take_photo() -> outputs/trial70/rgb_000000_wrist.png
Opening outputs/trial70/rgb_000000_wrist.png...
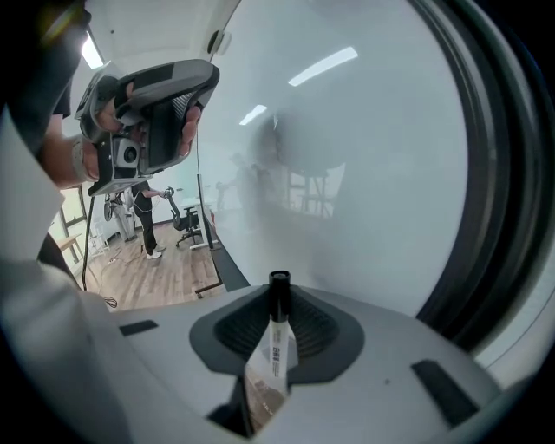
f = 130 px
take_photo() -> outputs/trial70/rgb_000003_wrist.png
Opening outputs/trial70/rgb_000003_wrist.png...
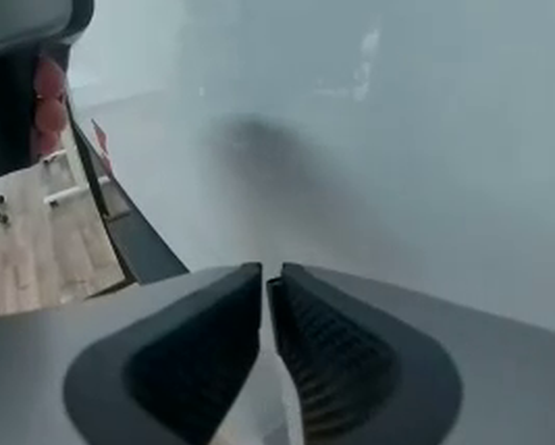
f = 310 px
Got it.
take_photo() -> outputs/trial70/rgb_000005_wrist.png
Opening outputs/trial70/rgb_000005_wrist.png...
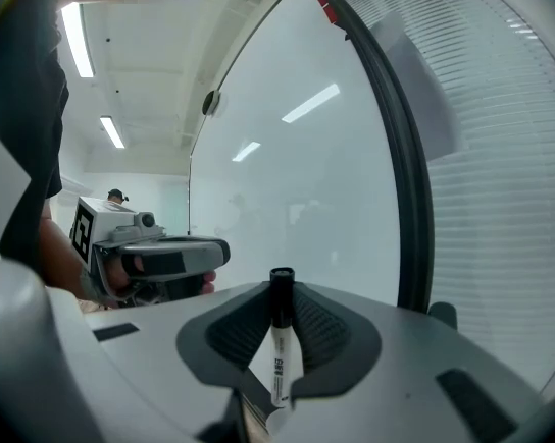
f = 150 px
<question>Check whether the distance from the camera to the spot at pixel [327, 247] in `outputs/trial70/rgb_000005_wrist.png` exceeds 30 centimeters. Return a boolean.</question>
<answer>false</answer>
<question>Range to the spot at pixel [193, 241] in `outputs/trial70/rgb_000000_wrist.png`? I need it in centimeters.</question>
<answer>223.8</answer>
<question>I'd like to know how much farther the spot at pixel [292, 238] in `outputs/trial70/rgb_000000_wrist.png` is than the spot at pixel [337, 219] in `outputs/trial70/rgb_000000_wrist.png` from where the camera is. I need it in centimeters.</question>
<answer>5.0</answer>
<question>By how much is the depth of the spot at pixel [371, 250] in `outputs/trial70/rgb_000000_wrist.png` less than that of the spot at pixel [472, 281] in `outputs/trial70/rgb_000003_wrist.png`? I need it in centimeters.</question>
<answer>3.8</answer>
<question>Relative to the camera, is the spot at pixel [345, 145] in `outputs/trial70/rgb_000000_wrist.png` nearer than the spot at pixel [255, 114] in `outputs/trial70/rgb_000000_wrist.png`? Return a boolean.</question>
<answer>true</answer>
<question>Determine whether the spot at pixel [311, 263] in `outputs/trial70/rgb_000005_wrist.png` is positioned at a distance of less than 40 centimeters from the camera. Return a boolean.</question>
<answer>true</answer>
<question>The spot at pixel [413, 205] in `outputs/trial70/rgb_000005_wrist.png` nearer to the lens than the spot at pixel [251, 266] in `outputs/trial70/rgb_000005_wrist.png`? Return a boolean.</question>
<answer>true</answer>
